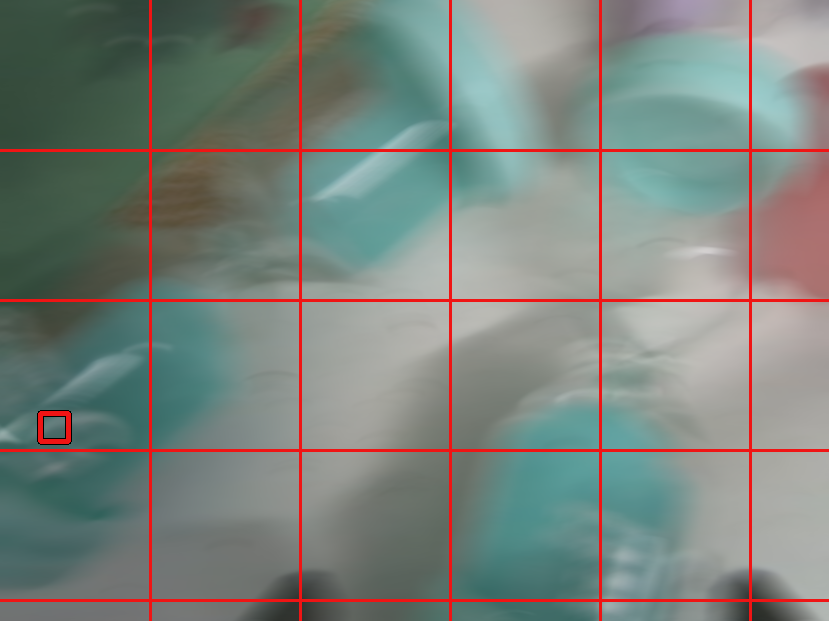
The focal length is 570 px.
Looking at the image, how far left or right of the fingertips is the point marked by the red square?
0.058 m to the left.
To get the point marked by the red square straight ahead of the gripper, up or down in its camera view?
Up.
